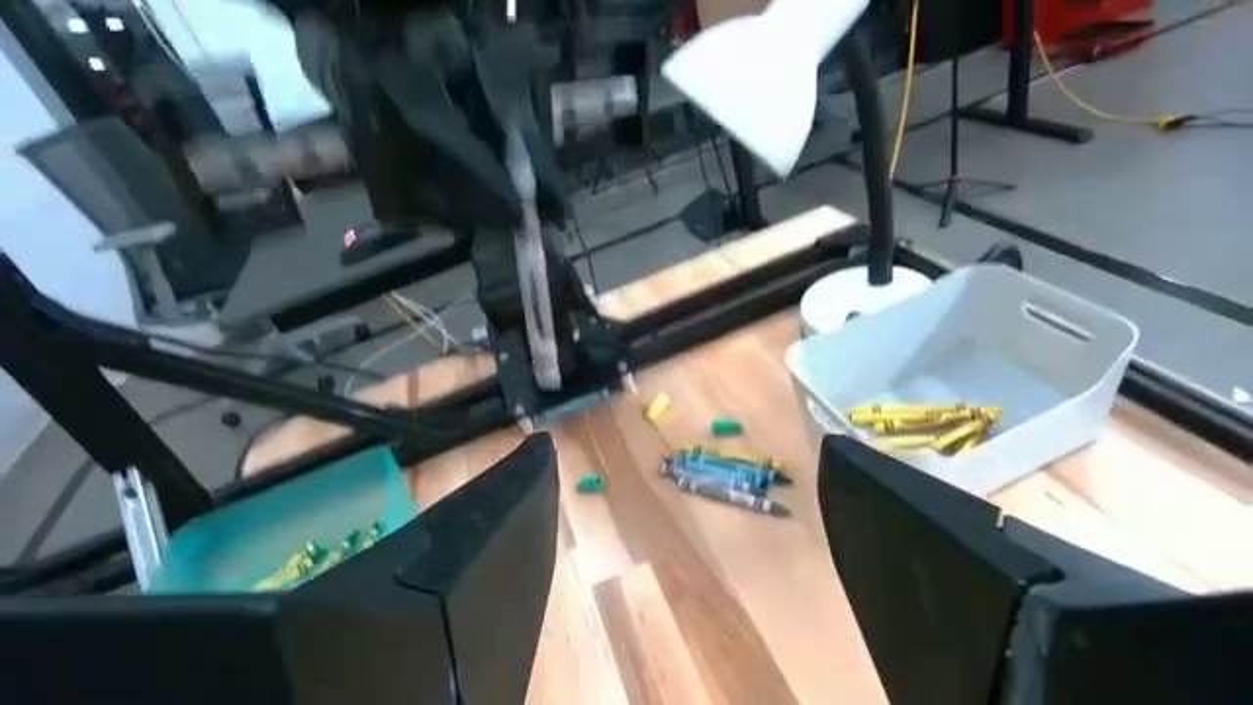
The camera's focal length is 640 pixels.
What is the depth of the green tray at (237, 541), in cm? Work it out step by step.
Actual span ~ 6.1 cm
Edge pixels: (259, 494), (286, 559)
Span in pixels = sqrt((286 - 259)**2 + (559 - 494)**2) = 70 px
Distance = focal length * actual span / span in pixels = 640 * 6.1 / 70 = 55.8 cm
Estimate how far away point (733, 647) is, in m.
0.382
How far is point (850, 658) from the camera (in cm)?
35.9
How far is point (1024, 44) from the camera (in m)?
2.770
